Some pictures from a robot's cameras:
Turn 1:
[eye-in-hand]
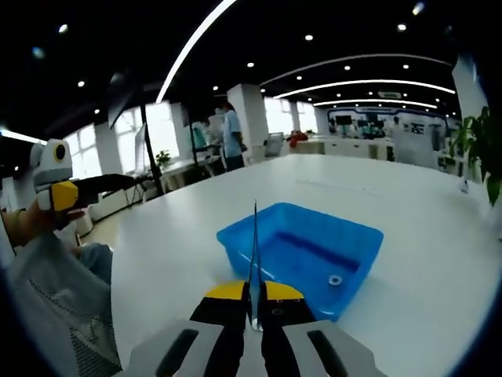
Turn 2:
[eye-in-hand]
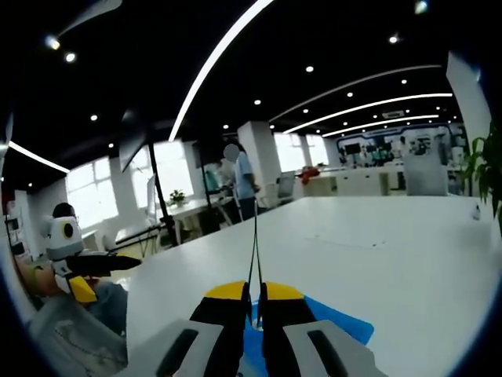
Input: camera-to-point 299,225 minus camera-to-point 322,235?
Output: 0.146 m
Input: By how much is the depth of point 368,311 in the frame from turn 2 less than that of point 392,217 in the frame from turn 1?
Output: 0.066 m
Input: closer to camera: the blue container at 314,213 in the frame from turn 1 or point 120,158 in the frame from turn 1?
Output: The blue container at 314,213 in the frame from turn 1
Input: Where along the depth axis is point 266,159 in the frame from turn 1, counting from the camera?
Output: 2.330 m
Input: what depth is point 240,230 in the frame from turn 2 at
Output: 0.758 m
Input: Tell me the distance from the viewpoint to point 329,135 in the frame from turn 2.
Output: 5.106 m
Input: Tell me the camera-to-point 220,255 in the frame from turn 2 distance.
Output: 0.528 m
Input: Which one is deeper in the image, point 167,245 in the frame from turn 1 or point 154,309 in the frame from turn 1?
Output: Point 167,245 in the frame from turn 1
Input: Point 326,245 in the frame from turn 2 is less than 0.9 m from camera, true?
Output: Yes
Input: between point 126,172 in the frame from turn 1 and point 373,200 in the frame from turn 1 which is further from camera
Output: Point 126,172 in the frame from turn 1
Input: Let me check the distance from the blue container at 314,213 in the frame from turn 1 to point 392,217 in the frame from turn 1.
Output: 0.195 m
